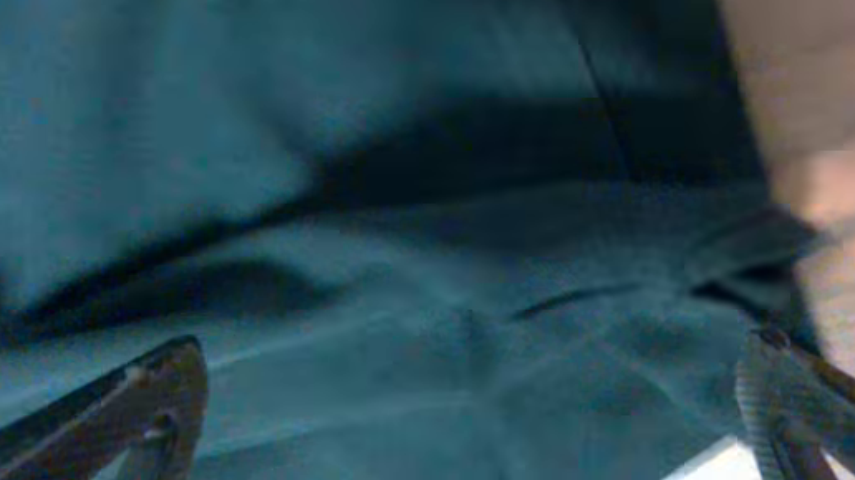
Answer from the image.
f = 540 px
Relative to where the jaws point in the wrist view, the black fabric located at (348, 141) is sixteen millimetres up.
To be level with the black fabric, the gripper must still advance seventy-seven millimetres.
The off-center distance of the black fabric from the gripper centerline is thirty-five millimetres to the left.
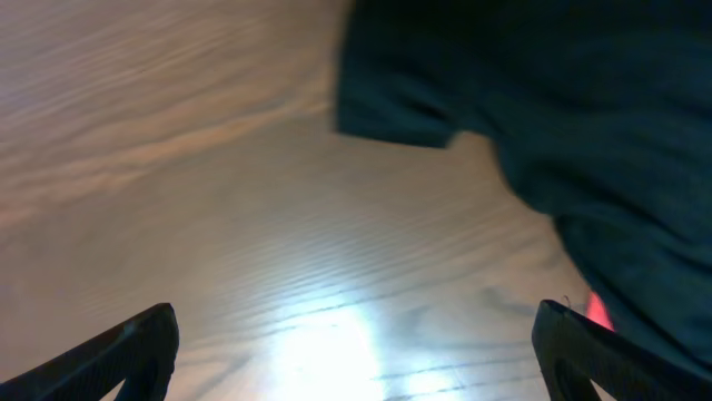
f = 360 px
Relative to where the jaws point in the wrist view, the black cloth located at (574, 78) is forty-three millimetres up.
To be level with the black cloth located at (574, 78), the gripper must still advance one hundred ninety-five millimetres.
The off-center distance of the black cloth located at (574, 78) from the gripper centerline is one hundred fifty-five millimetres to the right.
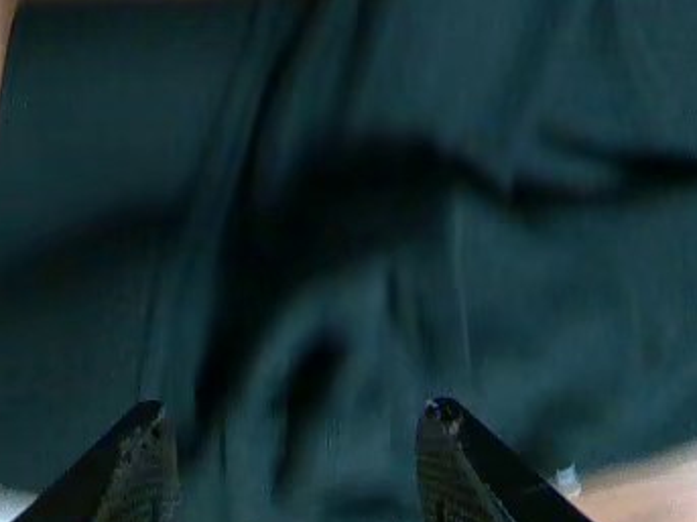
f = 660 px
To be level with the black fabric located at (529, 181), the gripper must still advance one hundred fifty-one millimetres.
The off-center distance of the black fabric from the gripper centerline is eighty-six millimetres to the right.
